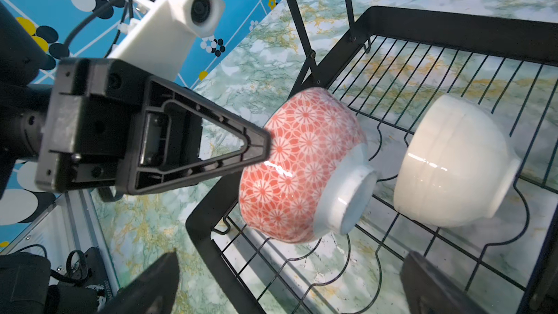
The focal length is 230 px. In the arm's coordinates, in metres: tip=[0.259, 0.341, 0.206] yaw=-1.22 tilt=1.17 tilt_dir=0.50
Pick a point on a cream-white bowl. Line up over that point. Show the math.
Cream-white bowl: at (453, 163)
Going straight down, the gripper lands at: (345, 307)
Gap right in the image ≈ 0.103 m
Gap up in the image ≈ 0.073 m
Image right, in the arm's axes = (cos(yaw), sin(yaw)) = (cos(-1.22), sin(-1.22)) = (0.344, -0.939)
Image up, in the arm's axes = (-sin(yaw), cos(yaw)) = (0.939, 0.344)
Move = gap right · image right + gap up · image up = 0.103 · (0.344, -0.939) + 0.073 · (0.939, 0.344) = (0.104, -0.072) m
Goal = tip + move = (0.259, 0.341) + (0.104, -0.072) = (0.363, 0.269) m
Length of the move = √(0.104² + (-0.072)²) = 0.126 m
Lined up to begin with (within 0.02 m)? 0.126 ≥ 0.02, so no
